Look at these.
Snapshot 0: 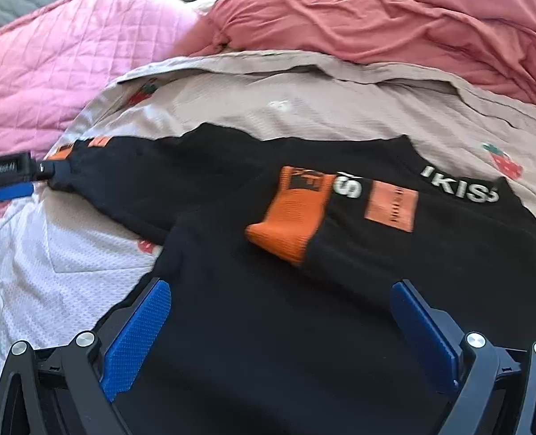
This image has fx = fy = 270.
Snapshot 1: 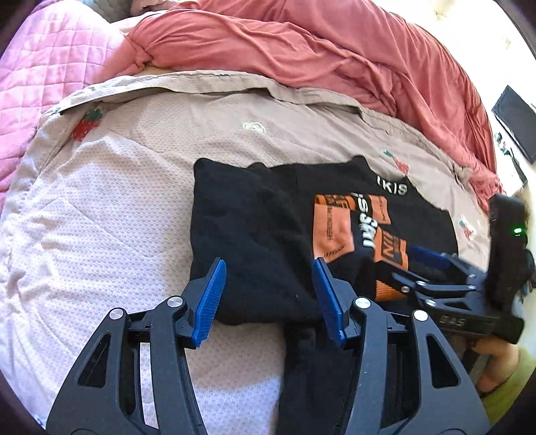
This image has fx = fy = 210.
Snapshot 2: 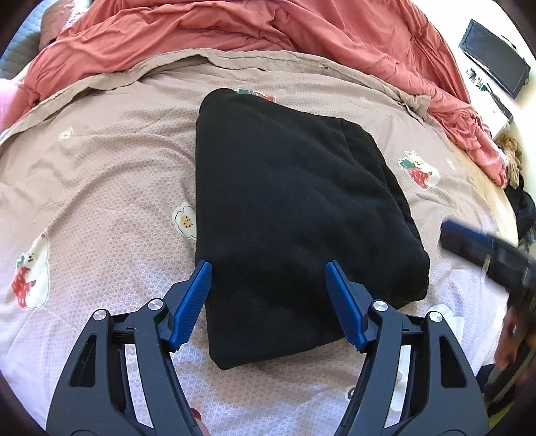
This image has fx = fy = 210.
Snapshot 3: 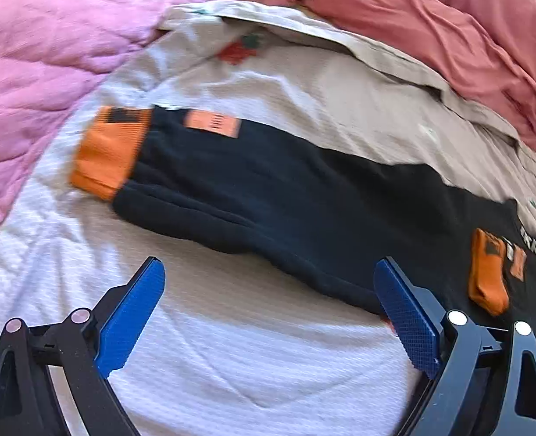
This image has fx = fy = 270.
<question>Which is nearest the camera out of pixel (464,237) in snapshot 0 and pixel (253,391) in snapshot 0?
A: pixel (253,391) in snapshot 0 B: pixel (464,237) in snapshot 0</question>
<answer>A</answer>
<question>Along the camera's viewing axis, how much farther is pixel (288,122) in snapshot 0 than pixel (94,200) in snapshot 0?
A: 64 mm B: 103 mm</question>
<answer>A</answer>
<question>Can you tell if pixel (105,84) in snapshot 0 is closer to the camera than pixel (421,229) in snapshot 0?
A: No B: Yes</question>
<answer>A</answer>
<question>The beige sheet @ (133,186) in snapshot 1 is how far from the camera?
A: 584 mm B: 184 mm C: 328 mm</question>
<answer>B</answer>
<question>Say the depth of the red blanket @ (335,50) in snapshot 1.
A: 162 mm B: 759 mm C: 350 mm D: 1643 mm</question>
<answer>C</answer>
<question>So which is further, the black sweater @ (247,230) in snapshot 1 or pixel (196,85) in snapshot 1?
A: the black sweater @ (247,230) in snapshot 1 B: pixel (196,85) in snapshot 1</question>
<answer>B</answer>
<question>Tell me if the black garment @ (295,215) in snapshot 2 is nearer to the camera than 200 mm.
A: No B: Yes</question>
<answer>B</answer>
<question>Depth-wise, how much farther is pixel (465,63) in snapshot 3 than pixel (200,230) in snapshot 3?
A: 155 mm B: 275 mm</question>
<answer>A</answer>
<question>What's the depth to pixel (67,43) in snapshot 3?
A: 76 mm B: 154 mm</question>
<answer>B</answer>
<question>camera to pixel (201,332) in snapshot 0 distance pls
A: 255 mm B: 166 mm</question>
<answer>B</answer>
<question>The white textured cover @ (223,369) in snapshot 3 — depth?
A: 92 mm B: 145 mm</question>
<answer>B</answer>
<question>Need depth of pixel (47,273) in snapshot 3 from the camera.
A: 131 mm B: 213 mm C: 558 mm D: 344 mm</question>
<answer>A</answer>
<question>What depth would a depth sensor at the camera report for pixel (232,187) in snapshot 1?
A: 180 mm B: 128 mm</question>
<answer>A</answer>
